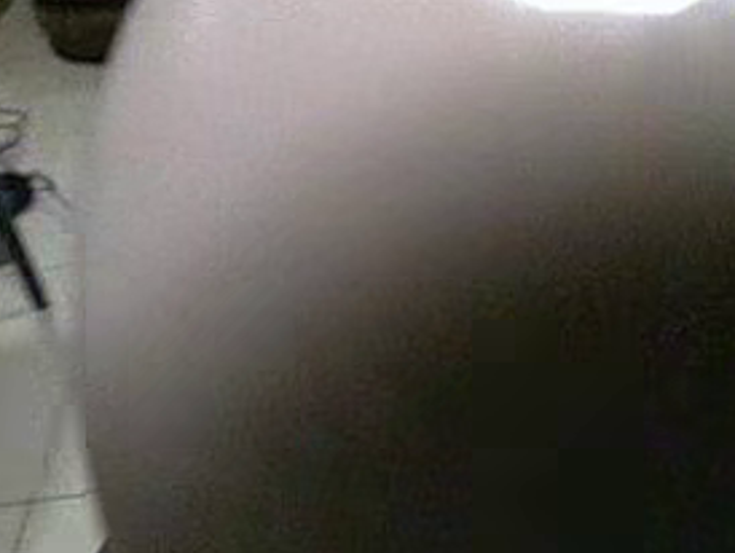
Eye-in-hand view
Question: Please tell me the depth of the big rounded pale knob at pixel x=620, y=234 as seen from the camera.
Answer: Approx. 6.2 centimetres.

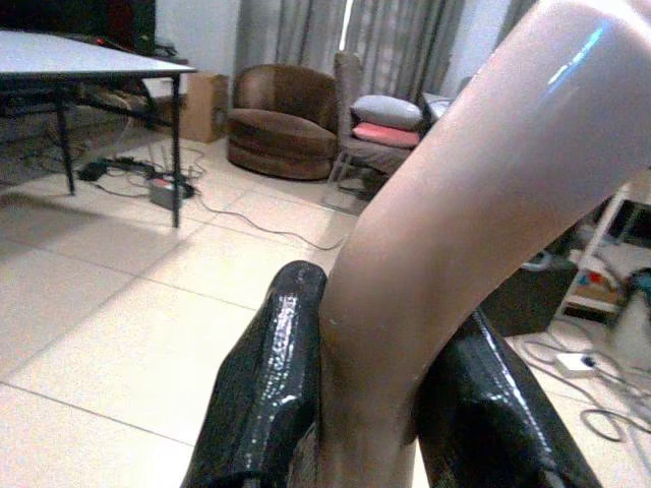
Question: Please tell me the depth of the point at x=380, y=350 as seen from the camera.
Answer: Approx. 6.3 centimetres.

